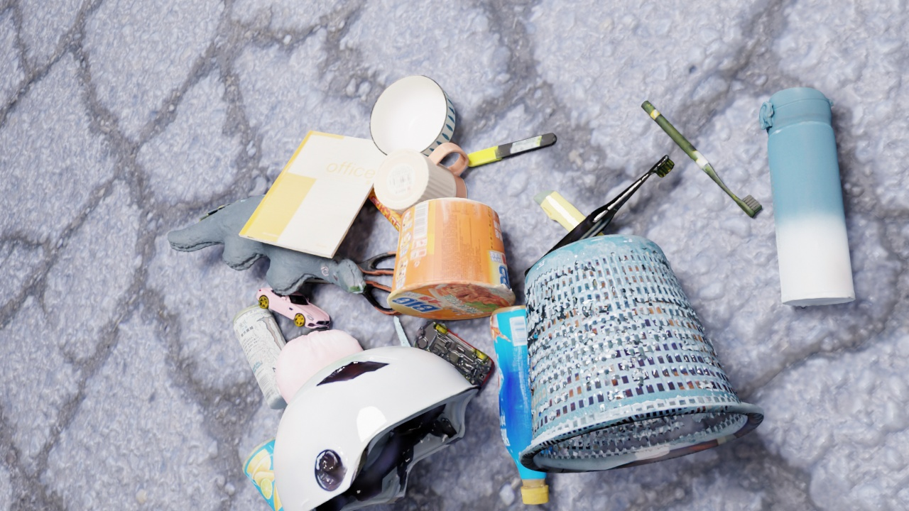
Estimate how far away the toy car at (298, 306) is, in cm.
92.6
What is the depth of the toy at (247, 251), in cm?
92.6
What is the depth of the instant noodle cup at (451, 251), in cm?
78.2
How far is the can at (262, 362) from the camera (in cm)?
92.7
